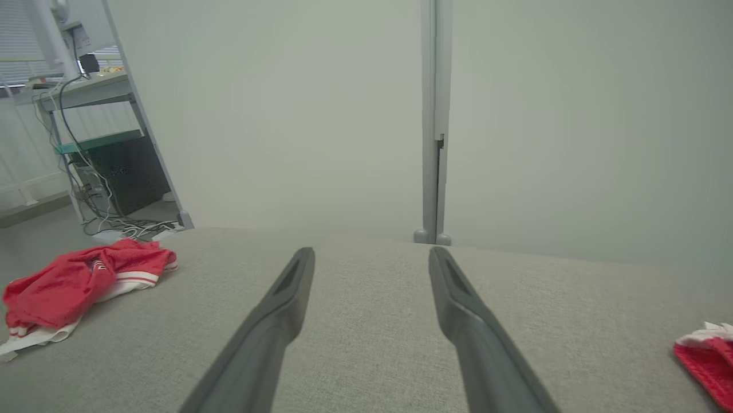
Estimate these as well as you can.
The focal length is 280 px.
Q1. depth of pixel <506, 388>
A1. 2.3 inches

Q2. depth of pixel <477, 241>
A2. 29.0 inches

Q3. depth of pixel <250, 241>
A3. 21.7 inches

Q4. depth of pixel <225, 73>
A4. 31.3 inches

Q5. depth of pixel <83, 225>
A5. 71.0 inches

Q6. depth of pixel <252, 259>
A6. 18.7 inches

